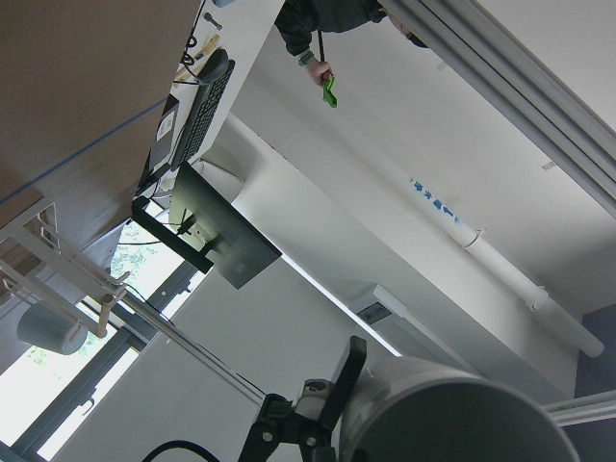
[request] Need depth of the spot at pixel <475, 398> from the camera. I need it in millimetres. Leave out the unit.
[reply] 207
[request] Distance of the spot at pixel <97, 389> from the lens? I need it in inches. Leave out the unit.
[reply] 95.2
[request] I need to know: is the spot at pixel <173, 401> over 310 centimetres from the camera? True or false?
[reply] false
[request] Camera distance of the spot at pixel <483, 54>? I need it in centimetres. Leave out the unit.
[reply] 48.5
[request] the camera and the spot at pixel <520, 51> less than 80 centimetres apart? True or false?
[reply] true
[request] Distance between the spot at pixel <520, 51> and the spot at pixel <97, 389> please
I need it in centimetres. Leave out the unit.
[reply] 259.0
